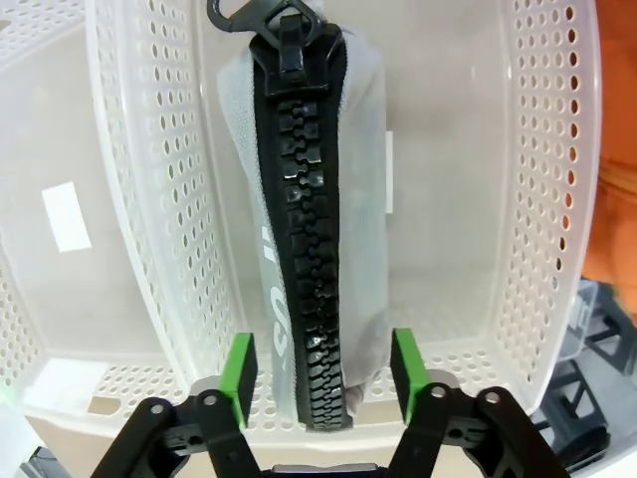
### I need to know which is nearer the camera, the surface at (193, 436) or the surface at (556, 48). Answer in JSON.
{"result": "surface at (193, 436)"}

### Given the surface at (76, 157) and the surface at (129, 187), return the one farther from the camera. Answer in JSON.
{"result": "surface at (76, 157)"}

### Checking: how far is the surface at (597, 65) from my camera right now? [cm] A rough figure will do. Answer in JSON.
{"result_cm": 12}

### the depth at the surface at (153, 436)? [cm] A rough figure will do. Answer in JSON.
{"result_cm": 8}

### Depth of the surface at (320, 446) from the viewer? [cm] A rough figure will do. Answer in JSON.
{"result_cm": 20}

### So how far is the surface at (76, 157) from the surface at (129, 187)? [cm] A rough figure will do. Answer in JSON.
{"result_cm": 10}

